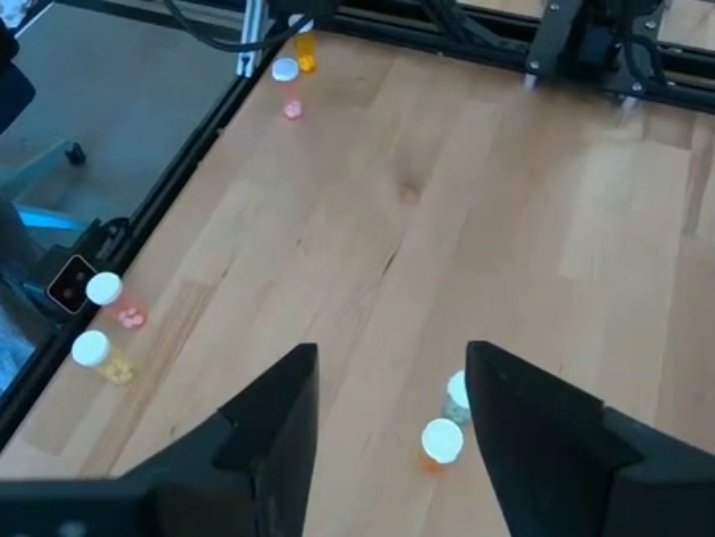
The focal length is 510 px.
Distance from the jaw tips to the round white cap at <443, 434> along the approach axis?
~18.0 centimeters

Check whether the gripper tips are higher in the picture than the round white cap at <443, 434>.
yes

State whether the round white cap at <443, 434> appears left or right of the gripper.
right

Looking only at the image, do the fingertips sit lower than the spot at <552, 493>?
no

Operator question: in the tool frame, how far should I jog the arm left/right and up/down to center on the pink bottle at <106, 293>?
20.7 centimeters to the left, 9.8 centimeters down

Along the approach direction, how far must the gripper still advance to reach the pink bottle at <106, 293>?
~28.3 centimeters

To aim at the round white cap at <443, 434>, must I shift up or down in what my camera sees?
down

